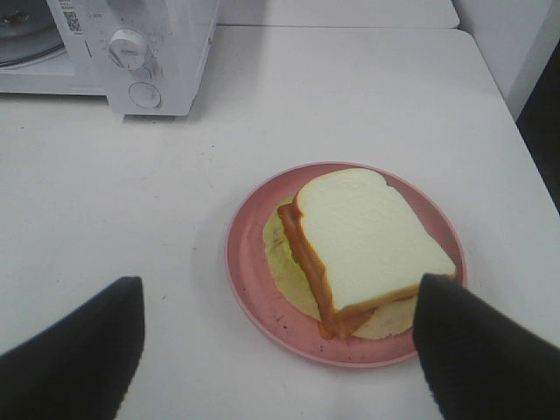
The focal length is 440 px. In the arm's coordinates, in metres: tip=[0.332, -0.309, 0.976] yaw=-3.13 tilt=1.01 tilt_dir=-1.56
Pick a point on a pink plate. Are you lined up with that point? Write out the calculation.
Pink plate: pixel (249, 263)
Going straight down, the gripper lands: below the picture
Gap right in the picture: about -0.022 m
Gap up in the picture: about 0.143 m
Picture right, in the arm's axes = (cos(yaw), sin(yaw)) = (cos(-3.13), sin(-3.13)) = (-1.000, -0.012)
Picture up, in the arm's axes = (-sin(yaw), cos(yaw)) = (0.012, -1.000)
Move = gap right * picture right + gap up * picture up = -0.022 * (-1.000, -0.012) + 0.143 * (0.012, -1.000) = (0.024, -0.143) m
Target = tip + move = (0.332, -0.309) + (0.024, -0.143) = (0.356, -0.452) m
Distance to move = sqrt(0.024^2 + (-0.143)^2) = 0.145 m
Lined up (within 0.02 m)? 0.145 >= 0.02, so no
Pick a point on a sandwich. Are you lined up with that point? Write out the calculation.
Sandwich: pixel (367, 237)
Going straight down, the gripper lands: below the picture
Gap right in the picture: about 0.079 m
Gap up in the picture: about 0.143 m
Picture right, in the arm's axes = (cos(yaw), sin(yaw)) = (cos(-3.13), sin(-3.13)) = (-1.000, -0.012)
Picture up, in the arm's axes = (-sin(yaw), cos(yaw)) = (0.012, -1.000)
Move = gap right * picture right + gap up * picture up = 0.079 * (-1.000, -0.012) + 0.143 * (0.012, -1.000) = (-0.077, -0.144) m
Target = tip + move = (0.332, -0.309) + (-0.077, -0.144) = (0.255, -0.453) m
Distance to move = sqrt((-0.077)^2 + (-0.144)^2) = 0.163 m
Lined up (within 0.02 m)? 0.163 >= 0.02, so no
